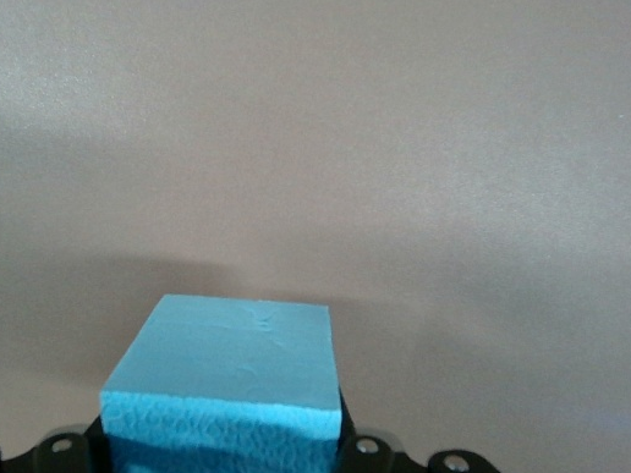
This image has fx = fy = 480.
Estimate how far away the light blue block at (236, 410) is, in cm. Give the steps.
Real span ≈ 5.9 cm
Endpoints: (102, 410), (340, 410)
Span in pixels = 340 - 102 = 238 px
Distance from the camera = focal length × real span / span in pixels = 480 × 5.9 / 238 = 11.9 cm
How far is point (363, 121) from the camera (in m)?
0.236
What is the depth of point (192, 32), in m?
0.229
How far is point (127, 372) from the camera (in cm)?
12.3
